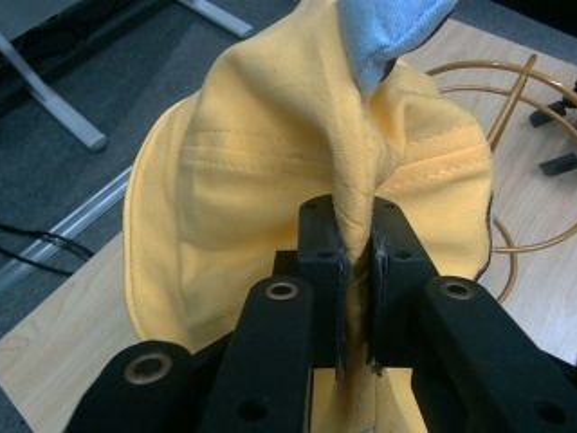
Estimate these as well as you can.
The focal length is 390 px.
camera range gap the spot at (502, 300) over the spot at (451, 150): 26.2 cm
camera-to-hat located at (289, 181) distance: 13.6 cm
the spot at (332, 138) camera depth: 9.3 cm
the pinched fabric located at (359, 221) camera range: 9.0 cm
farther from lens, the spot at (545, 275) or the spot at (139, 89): The spot at (139, 89)
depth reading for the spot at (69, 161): 138.0 cm
